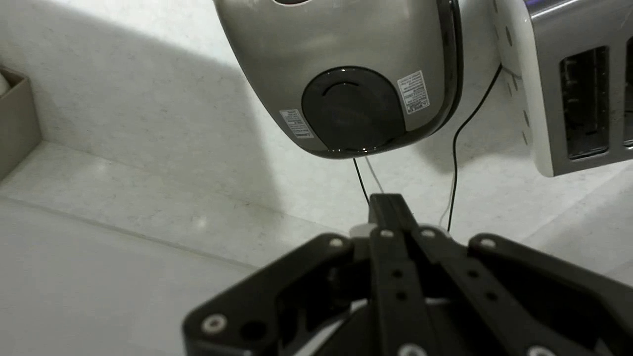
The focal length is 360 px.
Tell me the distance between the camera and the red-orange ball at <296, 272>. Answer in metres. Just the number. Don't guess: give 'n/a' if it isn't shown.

n/a

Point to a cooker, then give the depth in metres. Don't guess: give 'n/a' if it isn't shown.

<366, 35>, 0.336m

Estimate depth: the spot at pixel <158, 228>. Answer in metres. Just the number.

0.763

